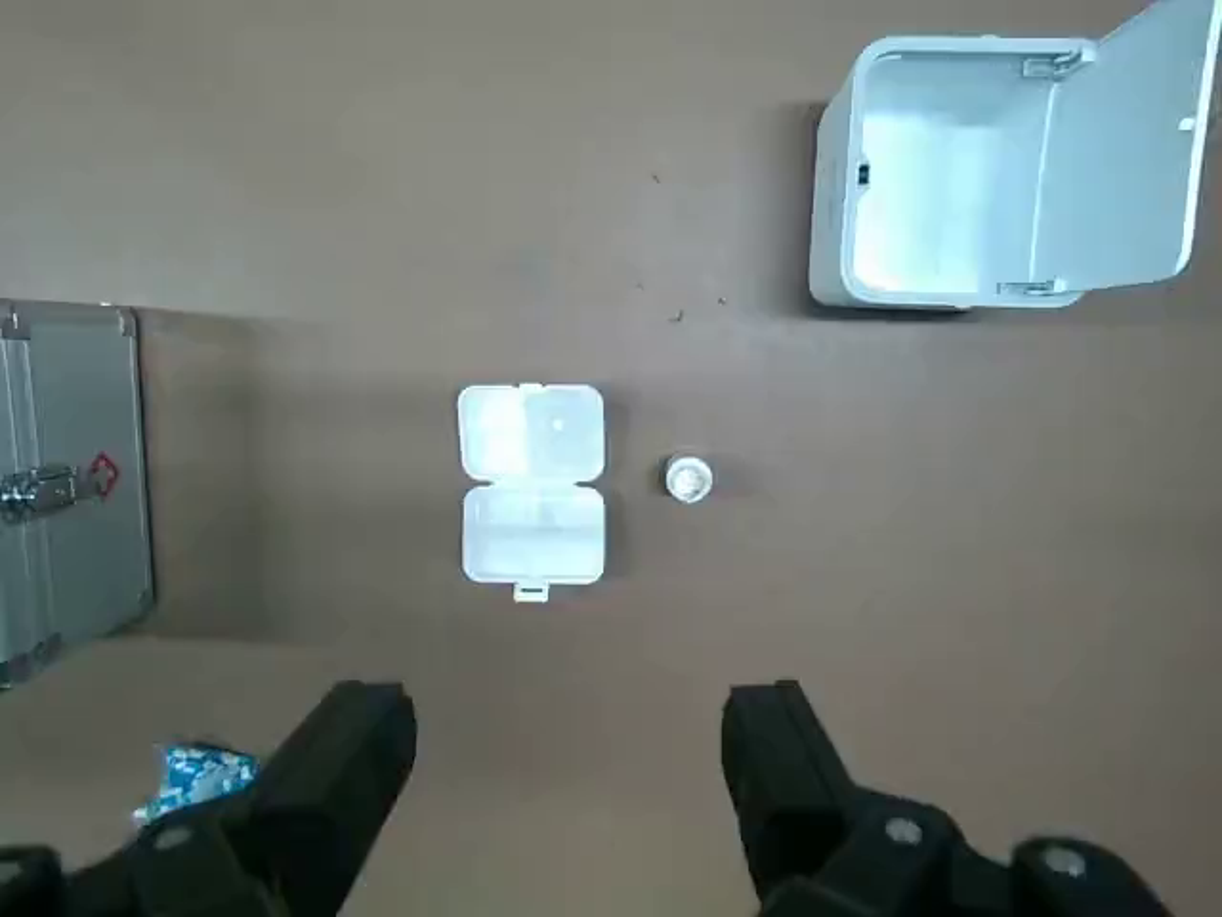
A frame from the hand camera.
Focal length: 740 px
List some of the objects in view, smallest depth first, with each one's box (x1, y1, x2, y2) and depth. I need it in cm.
- large white plastic box: [810, 0, 1222, 308]; 53.1 cm
- white bottle cap: [664, 455, 712, 504]; 53.7 cm
- small white plastic case: [456, 384, 605, 602]; 57.8 cm
- blue plastic packet: [132, 743, 260, 825]; 60.7 cm

